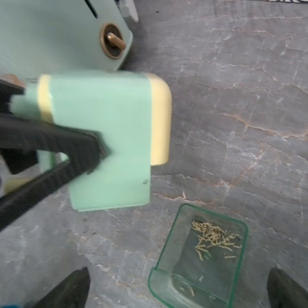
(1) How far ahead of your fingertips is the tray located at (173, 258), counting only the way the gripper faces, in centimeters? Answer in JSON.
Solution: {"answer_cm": 5.0}
